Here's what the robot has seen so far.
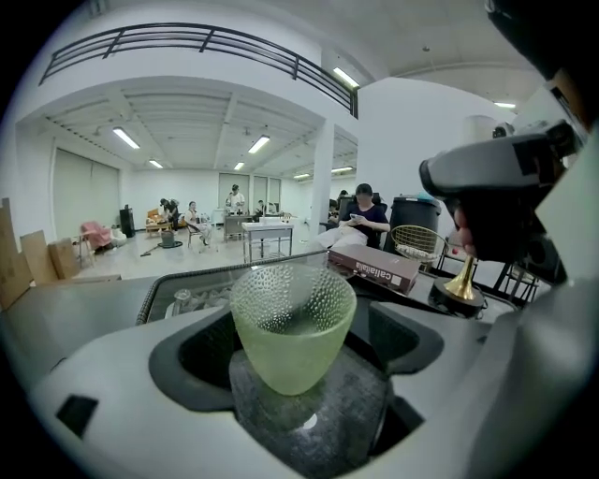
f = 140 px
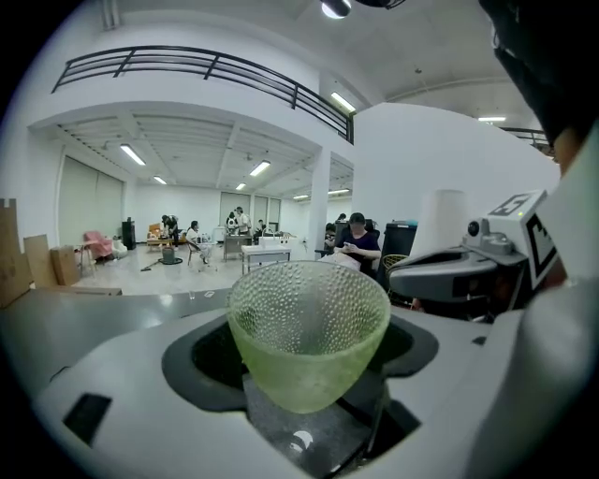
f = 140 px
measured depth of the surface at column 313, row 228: 2.6 m.
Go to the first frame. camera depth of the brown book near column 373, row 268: 0.3 m.
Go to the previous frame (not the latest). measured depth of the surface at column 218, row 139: 3.0 m.
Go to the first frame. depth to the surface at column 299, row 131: 2.9 m.
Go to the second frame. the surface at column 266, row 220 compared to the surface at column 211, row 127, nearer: The surface at column 211, row 127.
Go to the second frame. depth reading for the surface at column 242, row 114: 1.5 m.
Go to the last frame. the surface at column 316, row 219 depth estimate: 2.5 m.
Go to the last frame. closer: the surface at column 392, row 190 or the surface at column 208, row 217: The surface at column 392, row 190.
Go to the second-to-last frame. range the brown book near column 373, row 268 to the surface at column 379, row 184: 2.8 m.
